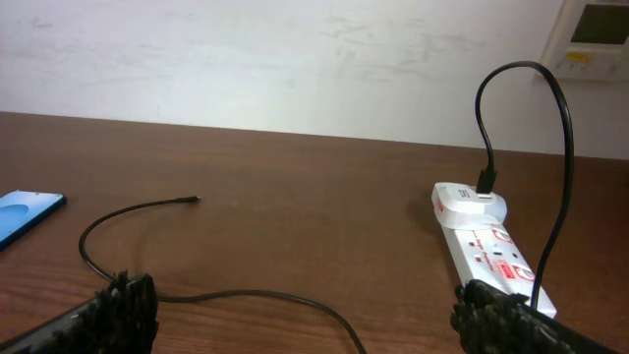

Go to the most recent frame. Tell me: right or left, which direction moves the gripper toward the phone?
left
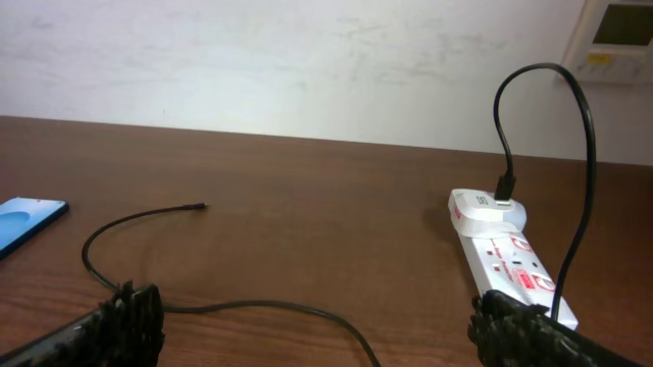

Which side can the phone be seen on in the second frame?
left
